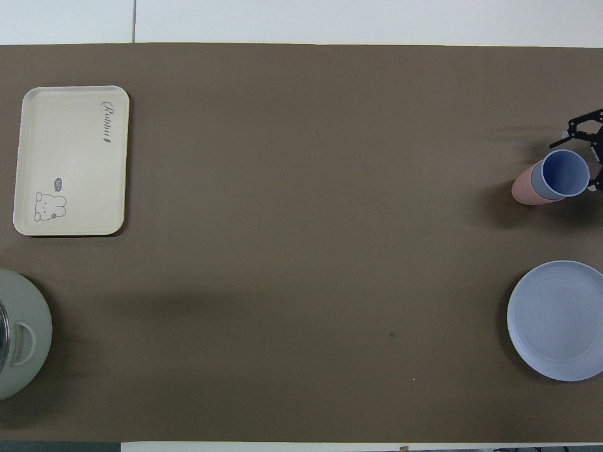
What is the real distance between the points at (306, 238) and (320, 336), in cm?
19.2
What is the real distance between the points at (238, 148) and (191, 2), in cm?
33.7
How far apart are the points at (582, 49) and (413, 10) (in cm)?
36.5
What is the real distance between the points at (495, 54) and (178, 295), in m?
0.817
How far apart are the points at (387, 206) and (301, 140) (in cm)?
21.9
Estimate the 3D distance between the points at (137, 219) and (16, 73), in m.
0.403
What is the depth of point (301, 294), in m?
0.843
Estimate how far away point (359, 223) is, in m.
0.857
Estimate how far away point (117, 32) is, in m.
0.908
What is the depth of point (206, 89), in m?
0.890
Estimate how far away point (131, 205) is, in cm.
85.5
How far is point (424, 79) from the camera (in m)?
0.892
